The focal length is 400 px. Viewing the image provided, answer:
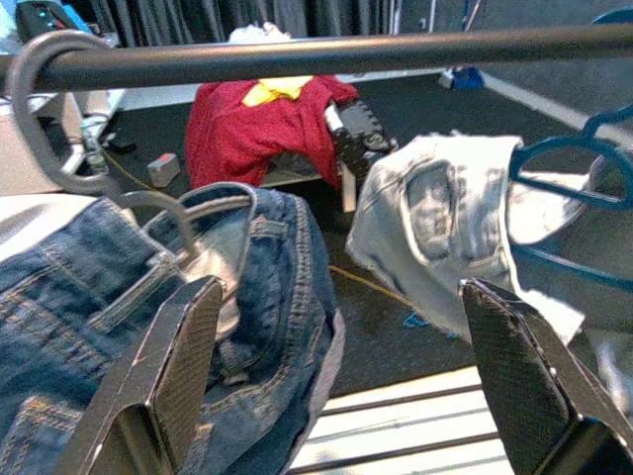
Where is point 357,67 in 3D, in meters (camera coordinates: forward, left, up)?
(0.198, -0.020, 0.085)

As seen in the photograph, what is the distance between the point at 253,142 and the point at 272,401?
95.7 centimetres

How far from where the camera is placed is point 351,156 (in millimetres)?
1126

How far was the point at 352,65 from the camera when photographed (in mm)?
197

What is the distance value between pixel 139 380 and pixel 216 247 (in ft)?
0.685

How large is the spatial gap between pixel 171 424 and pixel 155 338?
1.6 centimetres

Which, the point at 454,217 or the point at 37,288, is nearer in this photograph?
the point at 37,288

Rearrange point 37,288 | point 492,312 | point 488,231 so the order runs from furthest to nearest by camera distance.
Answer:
point 488,231 → point 37,288 → point 492,312

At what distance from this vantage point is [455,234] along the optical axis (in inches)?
10.82

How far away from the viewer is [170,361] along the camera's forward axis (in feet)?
0.244

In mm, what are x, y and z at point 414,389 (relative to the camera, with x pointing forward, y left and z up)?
(981, -239, -371)

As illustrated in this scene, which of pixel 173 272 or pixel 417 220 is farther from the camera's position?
pixel 417 220

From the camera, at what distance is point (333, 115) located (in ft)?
3.804

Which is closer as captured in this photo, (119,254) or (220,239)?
(119,254)

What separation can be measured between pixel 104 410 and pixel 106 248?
0.463 feet

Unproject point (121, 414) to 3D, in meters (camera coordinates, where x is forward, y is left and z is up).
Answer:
(0.066, 0.032, -0.029)

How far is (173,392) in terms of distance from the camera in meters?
0.074

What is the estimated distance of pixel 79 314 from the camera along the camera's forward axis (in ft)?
0.627

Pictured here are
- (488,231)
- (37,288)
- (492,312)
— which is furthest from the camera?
(488,231)

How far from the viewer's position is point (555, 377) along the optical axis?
72mm

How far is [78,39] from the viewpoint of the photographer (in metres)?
0.173

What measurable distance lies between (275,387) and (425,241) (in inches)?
6.09
